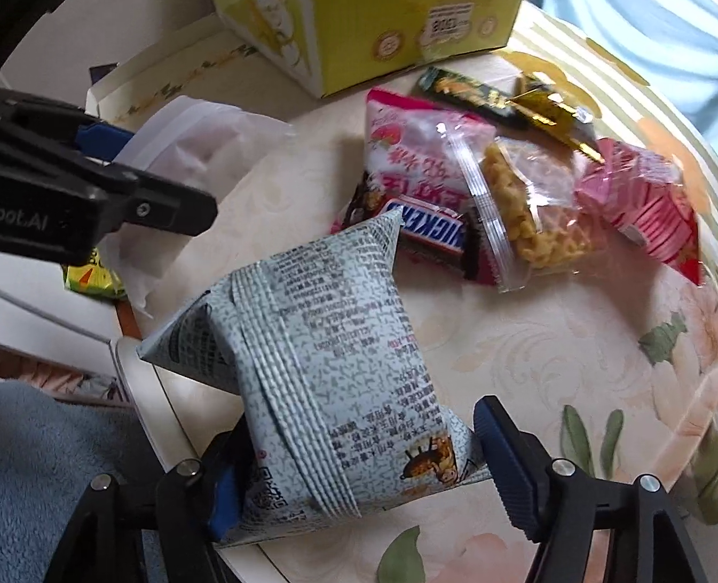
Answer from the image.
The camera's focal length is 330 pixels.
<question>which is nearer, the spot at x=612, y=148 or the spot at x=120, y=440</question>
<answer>the spot at x=612, y=148</answer>
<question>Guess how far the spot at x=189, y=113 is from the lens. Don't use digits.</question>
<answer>four inches</answer>
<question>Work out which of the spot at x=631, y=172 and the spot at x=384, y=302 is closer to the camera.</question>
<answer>the spot at x=384, y=302</answer>
